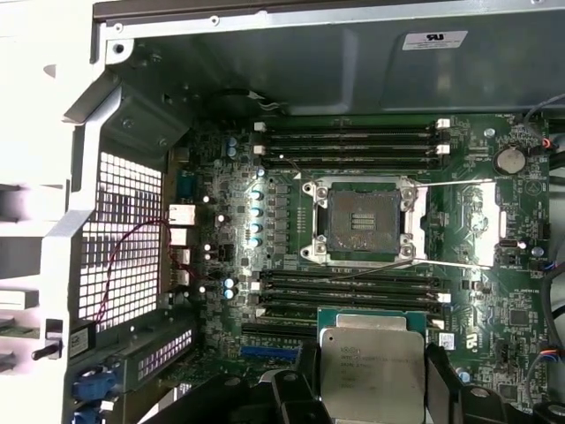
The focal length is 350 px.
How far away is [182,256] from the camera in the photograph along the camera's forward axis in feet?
0.825

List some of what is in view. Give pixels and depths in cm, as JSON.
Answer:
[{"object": "cpu", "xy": [371, 369], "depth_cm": 14.1}]

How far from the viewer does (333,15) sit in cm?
13.2

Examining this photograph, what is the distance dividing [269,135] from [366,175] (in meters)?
0.074

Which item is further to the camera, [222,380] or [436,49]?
[436,49]

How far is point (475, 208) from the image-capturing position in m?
0.227

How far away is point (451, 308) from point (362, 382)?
12.0cm

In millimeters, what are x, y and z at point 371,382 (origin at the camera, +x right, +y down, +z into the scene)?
(36, 66, 140)

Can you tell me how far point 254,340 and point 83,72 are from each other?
19.6 centimetres

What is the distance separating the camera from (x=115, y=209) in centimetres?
18.4

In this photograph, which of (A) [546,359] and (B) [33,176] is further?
(B) [33,176]

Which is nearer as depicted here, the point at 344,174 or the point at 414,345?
the point at 414,345

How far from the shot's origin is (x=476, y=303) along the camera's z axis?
22.9 centimetres

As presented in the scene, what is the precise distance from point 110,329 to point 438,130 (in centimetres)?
23.2

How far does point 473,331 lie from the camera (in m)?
0.228

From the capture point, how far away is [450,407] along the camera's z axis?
109 mm

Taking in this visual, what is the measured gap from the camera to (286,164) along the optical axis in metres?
0.253

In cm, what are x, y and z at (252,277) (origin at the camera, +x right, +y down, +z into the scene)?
(-1.9, 4.0, 24.0)
